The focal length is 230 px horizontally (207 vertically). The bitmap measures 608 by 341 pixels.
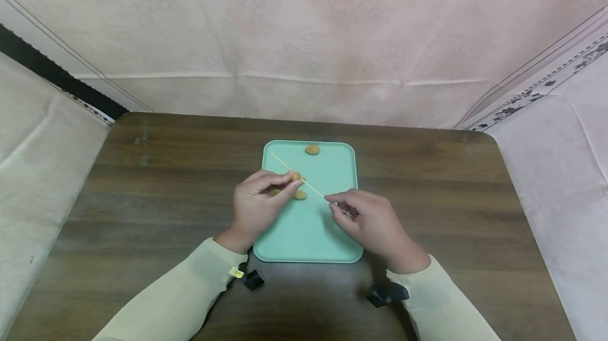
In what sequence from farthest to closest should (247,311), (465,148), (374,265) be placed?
1. (465,148)
2. (374,265)
3. (247,311)

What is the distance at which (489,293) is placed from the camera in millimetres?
453

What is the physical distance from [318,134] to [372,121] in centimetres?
15.0

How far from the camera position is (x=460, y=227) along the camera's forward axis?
50.5 cm

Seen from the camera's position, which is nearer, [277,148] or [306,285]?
[306,285]

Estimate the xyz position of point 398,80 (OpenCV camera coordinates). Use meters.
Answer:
(0.190, -0.201, 0.465)

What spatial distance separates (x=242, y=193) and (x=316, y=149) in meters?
0.24

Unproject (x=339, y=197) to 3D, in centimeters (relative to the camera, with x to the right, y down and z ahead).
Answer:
(6.0, 5.1, 38.3)

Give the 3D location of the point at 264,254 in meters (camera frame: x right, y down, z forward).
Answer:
(-0.078, 0.184, 0.451)

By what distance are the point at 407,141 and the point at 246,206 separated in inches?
18.25

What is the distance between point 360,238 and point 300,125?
0.38 m

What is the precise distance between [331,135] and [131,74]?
447mm

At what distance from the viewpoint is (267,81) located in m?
0.48

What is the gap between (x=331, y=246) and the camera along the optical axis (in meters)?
0.47

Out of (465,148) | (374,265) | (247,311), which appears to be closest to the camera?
(247,311)

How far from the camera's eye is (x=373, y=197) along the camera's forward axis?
0.36 metres

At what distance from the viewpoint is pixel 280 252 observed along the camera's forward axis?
1.497ft

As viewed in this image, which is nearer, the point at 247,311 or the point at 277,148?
the point at 247,311

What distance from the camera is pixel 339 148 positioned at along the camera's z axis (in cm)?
57.2

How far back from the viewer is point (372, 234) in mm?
347

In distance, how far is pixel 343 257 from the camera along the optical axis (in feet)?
1.51

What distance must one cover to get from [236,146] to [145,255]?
0.31 meters

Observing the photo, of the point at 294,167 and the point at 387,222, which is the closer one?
the point at 387,222
